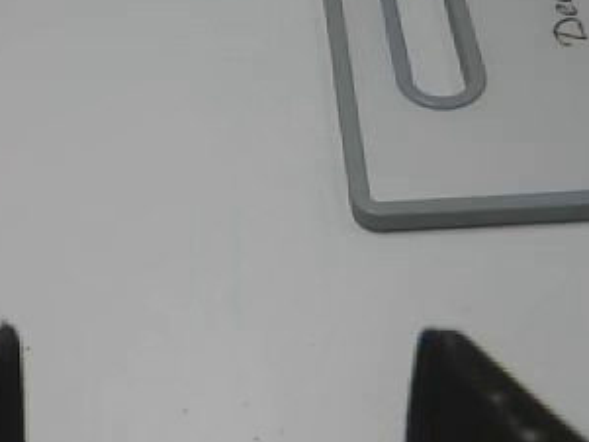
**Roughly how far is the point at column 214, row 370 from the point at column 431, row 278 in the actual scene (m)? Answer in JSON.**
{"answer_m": 0.094}

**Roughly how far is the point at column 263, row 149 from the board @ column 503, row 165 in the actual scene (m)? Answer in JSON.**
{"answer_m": 0.103}

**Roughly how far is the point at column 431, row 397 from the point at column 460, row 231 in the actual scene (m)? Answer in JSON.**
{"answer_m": 0.301}

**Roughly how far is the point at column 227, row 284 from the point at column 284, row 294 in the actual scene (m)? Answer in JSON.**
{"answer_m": 0.023}

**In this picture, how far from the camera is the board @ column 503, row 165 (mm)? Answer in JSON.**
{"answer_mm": 417}

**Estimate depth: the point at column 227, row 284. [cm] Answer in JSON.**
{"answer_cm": 39.3}

